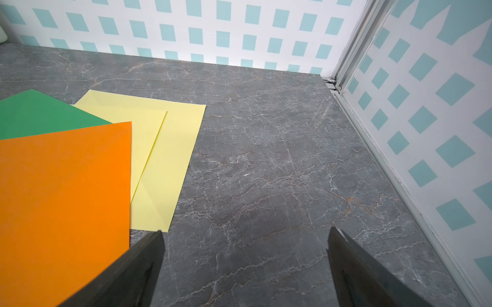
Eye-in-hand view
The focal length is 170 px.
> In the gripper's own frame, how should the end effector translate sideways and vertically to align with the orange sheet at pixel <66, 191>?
18.3 cm to the left; 2.9 cm down
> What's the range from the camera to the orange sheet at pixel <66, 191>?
17.7 cm
